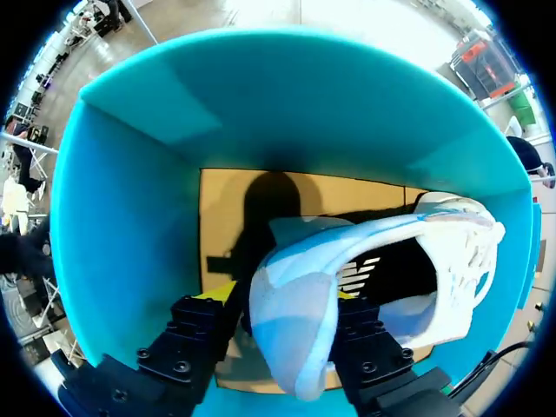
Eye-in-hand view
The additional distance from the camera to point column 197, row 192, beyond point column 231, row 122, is 84 millimetres.
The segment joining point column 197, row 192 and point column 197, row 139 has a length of 76 millimetres.
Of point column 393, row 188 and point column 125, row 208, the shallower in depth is point column 125, row 208.
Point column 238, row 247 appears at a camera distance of 161 millimetres.
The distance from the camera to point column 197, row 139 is 90 millimetres.
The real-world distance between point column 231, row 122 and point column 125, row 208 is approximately 66 millimetres.
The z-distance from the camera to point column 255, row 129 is 81 millimetres.
